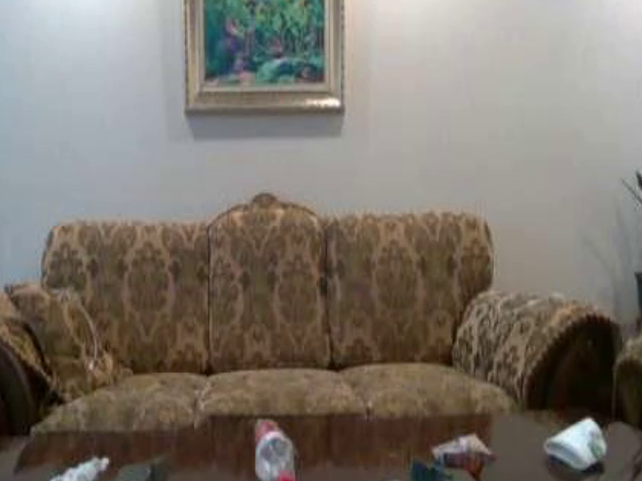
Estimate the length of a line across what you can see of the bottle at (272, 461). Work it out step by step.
Physical size ≈ 6.9 cm
Edges: (256, 461), (294, 461)
Size in pixels = 294 - 256 = 38 px
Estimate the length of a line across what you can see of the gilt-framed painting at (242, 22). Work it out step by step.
Physical size ≈ 78.3 cm
Edges: (185, 22), (343, 22)
Size in pixels = 343 - 185 = 158 px
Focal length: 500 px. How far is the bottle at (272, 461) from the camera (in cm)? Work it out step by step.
Distance = focal length × physical size / size in pixels = 500 × 6.9 / 38 = 90.8 cm
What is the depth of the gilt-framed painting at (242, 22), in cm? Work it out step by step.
Distance = focal length × physical size / size in pixels = 500 × 78.3 / 158 = 247.8 cm
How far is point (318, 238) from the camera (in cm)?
228.5
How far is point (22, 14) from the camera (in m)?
2.44
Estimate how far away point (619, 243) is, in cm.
257.0
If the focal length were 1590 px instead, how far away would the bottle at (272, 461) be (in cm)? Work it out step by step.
Distance = focal length × physical size / size in pixels = 1590 × 6.9 / 38 = 288.7 cm
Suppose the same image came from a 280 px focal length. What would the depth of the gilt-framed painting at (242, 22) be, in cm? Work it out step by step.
Distance = focal length × physical size / size in pixels = 280 × 78.3 / 158 = 138.8 cm
